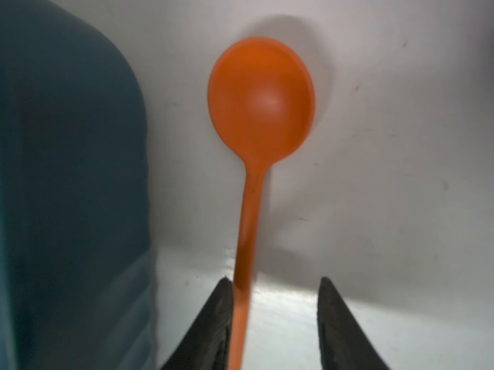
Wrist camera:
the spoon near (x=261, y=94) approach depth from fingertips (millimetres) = 19
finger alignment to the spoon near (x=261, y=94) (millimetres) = left: 2, up: 69
